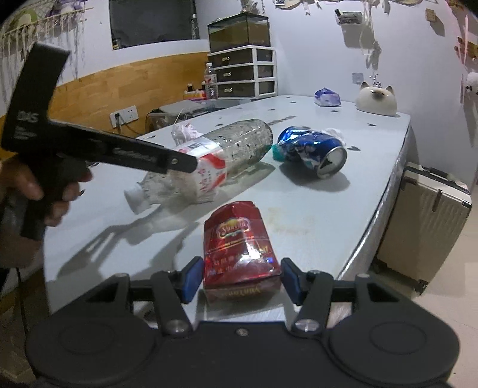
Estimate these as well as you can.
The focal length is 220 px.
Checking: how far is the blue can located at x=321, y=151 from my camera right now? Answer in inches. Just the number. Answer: 10.5
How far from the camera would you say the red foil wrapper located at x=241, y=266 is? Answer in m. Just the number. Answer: 0.125
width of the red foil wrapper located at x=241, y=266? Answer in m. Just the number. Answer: 0.043
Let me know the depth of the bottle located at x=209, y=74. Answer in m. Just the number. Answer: 1.072
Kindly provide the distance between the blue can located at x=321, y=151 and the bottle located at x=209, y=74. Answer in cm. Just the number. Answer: 108.7
